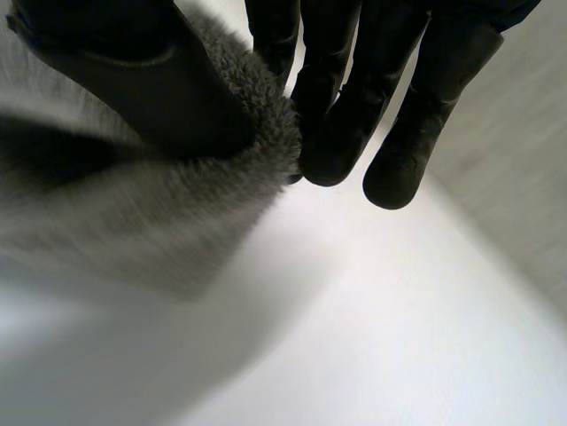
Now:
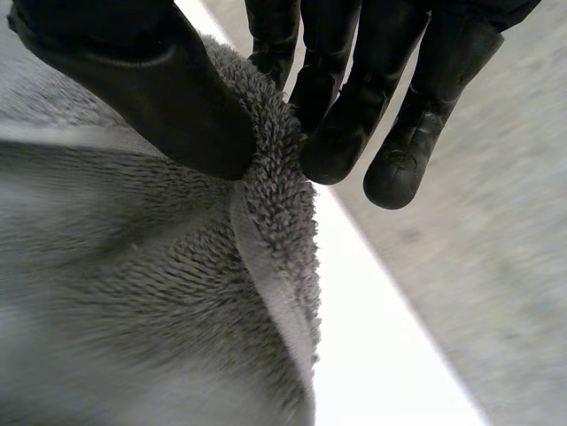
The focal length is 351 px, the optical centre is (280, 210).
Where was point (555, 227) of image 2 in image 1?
out of view
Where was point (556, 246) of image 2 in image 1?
out of view
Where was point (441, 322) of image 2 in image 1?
[487, 254]
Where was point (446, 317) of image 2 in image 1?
[491, 248]
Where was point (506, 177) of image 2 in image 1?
[538, 108]
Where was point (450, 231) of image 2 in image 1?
[487, 167]
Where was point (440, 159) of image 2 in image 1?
[471, 100]
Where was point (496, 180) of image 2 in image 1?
[529, 112]
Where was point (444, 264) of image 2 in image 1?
[484, 200]
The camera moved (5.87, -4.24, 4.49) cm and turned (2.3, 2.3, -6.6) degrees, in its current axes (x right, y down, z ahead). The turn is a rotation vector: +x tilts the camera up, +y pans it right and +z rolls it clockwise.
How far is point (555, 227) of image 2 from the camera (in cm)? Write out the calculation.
In image 1: out of view, so can't triangulate
Estimated depth ≈ 48.0 cm
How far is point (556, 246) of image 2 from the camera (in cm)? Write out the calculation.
In image 1: out of view, so can't triangulate
Estimated depth ≈ 47.9 cm
